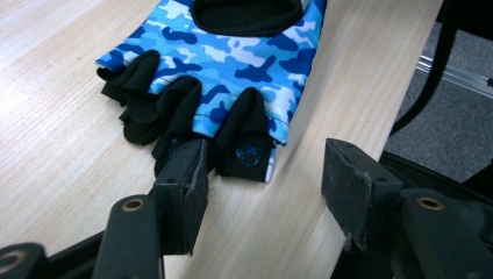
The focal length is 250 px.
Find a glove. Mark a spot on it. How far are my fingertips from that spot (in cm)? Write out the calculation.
Where the fingertips would meet: at (268, 156), depth ≈ 11.4 cm
Glove: at (240, 44), depth ≈ 11.3 cm
Ahead = object depth − fingertip depth = 11.3 − 11.4 = -0.1 cm
Right of the fingertips ≈ -1.2 cm
Down from the fingertips ≈ -5.0 cm
Distance = √(ahead² + right² + down²) = √((-0.1)² + (-1.2)² + (-5.0)²) = 5.1 cm
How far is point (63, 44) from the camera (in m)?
0.145
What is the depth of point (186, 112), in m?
0.103
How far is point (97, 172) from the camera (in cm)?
11.2
